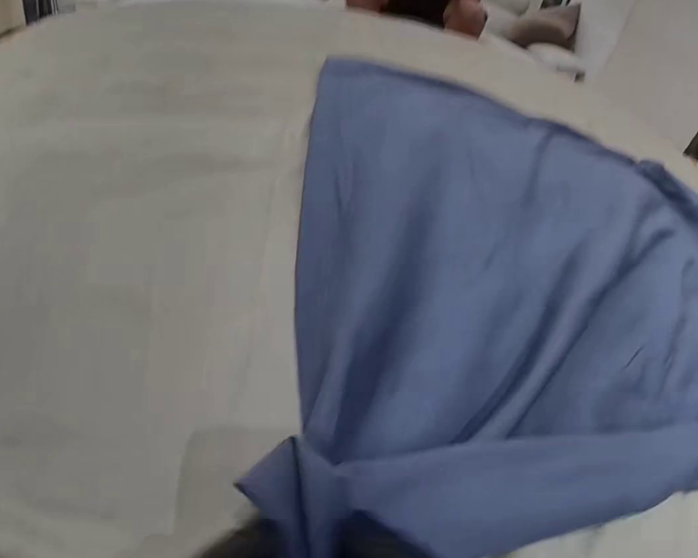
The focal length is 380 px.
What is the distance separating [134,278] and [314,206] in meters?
0.11

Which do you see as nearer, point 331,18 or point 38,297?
point 38,297

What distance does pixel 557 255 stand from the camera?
234 millimetres

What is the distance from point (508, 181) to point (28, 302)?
0.33 metres

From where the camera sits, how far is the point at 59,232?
0.17 meters

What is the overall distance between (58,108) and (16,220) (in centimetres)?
17.6

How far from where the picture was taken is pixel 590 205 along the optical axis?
309 mm

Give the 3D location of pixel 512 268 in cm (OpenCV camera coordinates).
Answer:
(9.6, -0.9, 21.1)

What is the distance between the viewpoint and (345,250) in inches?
7.82

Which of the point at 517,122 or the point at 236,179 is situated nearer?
the point at 236,179

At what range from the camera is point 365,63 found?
0.42m

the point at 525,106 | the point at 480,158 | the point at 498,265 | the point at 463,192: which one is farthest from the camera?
the point at 525,106

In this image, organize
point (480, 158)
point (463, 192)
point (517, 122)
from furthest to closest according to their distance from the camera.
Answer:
point (517, 122) → point (480, 158) → point (463, 192)

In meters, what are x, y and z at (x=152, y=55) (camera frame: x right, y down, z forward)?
(-0.223, -0.282, 0.368)

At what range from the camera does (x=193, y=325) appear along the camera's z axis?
151mm

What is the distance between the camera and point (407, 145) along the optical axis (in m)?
0.29

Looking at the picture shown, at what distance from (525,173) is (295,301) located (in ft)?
0.83

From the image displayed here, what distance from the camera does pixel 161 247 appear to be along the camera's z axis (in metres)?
0.17

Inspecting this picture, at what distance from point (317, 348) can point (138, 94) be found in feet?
0.99

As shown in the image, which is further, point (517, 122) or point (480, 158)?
point (517, 122)

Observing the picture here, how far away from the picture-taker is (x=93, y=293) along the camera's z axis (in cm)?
15.0

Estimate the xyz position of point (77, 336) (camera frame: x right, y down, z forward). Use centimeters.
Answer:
(-11.8, 2.1, 13.5)

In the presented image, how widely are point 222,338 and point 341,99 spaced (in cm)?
26.4
